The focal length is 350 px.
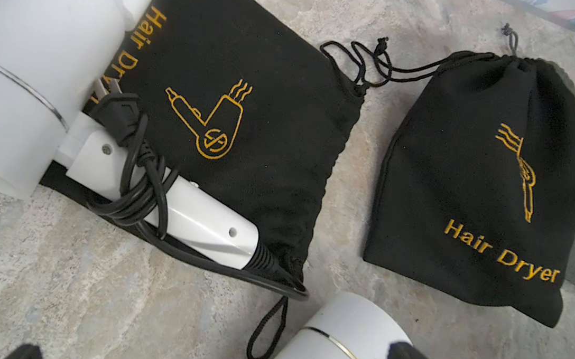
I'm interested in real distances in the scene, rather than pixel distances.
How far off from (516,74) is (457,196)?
0.360 ft

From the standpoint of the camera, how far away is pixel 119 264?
21.0 centimetres

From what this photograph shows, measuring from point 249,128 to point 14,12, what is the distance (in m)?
0.17

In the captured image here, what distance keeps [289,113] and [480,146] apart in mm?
155

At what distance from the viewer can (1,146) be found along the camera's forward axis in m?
0.13

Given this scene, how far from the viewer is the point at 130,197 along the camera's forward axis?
17.6 centimetres

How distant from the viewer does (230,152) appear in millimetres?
255

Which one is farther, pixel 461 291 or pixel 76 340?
pixel 461 291

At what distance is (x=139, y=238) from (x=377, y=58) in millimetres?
289

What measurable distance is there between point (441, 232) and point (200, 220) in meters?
0.23

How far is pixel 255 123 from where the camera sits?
0.27 m

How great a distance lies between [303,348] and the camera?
0.723 ft

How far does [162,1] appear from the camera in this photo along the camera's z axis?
248mm

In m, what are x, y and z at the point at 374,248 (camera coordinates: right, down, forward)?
(0.069, 0.053, 0.323)

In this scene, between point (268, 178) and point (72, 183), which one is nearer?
point (72, 183)

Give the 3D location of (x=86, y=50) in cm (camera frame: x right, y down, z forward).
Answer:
(-10.6, -6.4, 16.7)

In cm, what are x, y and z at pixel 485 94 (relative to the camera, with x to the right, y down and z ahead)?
(15.8, -6.7, 32.9)

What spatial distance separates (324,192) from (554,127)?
0.21 metres

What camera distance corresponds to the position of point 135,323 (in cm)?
21.0

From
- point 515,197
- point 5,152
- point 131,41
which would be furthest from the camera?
point 515,197

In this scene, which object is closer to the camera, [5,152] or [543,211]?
[5,152]

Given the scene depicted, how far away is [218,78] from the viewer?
0.27 meters

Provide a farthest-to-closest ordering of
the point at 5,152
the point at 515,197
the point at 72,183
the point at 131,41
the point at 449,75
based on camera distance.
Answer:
the point at 449,75
the point at 515,197
the point at 131,41
the point at 72,183
the point at 5,152
